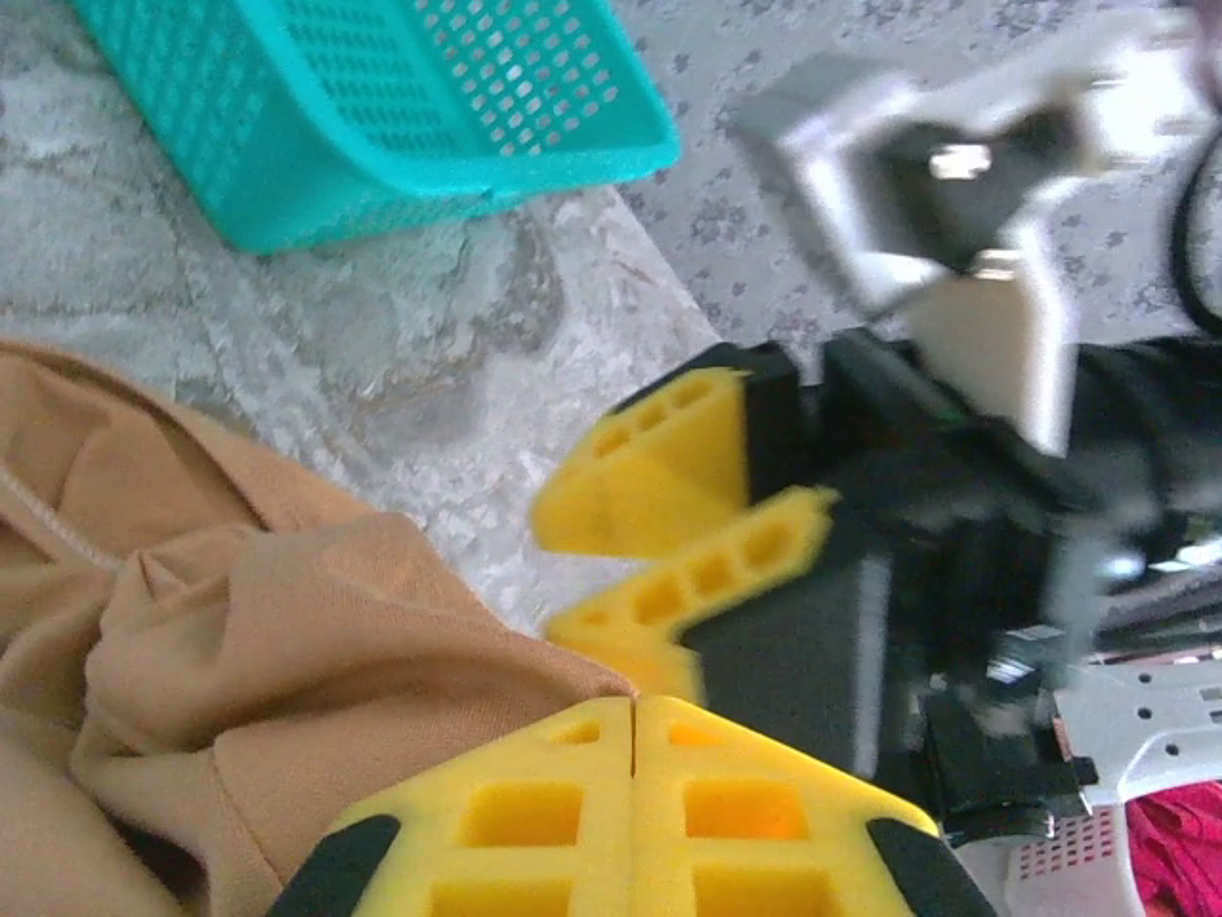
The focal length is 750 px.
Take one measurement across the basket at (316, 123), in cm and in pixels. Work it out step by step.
True size ≈ 25.0 cm
Opposite edges: (149, 127), (673, 127)
Size in the image = 673 - 149 = 524 px
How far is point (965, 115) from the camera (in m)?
0.11
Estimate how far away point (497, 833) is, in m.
0.07
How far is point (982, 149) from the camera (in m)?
0.12
